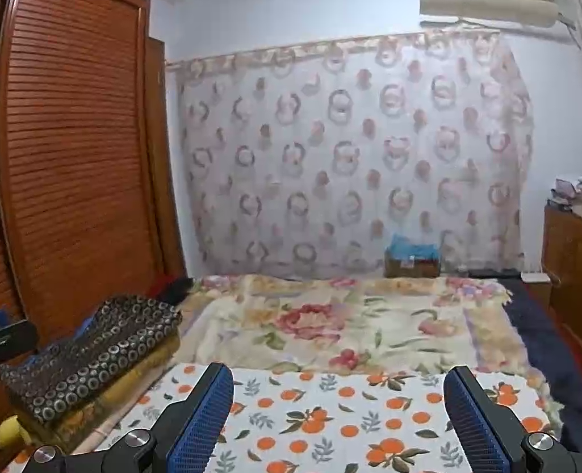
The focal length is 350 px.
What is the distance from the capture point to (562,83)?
5.109ft

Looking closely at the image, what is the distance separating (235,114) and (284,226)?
2.626 ft

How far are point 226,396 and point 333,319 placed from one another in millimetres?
1151

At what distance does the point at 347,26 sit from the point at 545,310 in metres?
1.889

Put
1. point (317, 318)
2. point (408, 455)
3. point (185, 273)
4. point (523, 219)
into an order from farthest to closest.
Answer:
1. point (185, 273)
2. point (523, 219)
3. point (317, 318)
4. point (408, 455)

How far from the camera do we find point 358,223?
2.124 m

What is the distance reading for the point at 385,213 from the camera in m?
2.069

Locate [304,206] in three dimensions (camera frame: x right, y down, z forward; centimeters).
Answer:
(8.0, -18.8, 218.6)

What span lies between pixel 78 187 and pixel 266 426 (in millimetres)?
1004

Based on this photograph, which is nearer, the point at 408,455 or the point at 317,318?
the point at 408,455

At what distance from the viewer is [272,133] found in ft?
7.012

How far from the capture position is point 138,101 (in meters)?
1.274

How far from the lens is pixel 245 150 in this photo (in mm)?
2200

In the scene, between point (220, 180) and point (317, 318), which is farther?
point (220, 180)

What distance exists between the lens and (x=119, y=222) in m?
1.201

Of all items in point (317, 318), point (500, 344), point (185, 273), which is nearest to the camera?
point (500, 344)

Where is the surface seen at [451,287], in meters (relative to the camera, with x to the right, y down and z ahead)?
(0.655, 0.201, 1.315)

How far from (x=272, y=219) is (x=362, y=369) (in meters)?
1.494

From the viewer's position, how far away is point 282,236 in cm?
225.9

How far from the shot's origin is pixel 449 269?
6.416 ft

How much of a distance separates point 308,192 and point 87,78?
146.8 centimetres

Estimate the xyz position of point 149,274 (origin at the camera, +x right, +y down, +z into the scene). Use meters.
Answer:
(-0.588, 0.143, 1.361)

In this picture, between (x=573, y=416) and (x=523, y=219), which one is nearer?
(x=573, y=416)
